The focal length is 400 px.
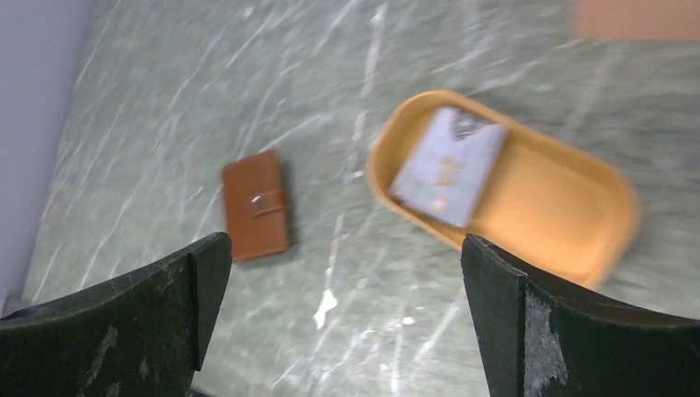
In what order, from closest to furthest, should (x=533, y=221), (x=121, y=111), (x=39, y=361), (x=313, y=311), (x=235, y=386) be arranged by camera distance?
1. (x=39, y=361)
2. (x=533, y=221)
3. (x=313, y=311)
4. (x=235, y=386)
5. (x=121, y=111)

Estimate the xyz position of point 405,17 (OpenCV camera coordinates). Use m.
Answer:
(0.055, -0.178, 0.389)

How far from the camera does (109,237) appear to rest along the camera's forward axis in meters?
0.534

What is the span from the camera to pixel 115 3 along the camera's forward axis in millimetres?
613

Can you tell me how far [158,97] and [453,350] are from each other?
1.564 ft

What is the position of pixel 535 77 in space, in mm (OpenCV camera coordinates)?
(155, -101, 327)

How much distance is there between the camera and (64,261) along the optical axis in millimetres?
569

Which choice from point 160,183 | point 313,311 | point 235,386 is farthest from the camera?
point 160,183

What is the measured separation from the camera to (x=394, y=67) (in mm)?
386

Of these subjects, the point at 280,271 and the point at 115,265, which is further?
the point at 115,265

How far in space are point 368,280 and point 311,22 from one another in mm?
286

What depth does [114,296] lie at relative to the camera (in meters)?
0.086

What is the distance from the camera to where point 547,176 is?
0.996 ft

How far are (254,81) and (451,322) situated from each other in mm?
337

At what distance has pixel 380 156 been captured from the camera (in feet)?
1.102

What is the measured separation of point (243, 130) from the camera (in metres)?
0.459

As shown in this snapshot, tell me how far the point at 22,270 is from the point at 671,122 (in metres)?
0.818

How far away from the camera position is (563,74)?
31.7 centimetres

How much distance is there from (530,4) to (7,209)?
0.722 metres

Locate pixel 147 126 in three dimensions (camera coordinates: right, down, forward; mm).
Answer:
(-271, -97, 535)

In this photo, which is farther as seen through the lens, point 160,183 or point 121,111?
point 121,111

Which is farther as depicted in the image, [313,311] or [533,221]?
[313,311]

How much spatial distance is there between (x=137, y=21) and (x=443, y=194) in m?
0.530
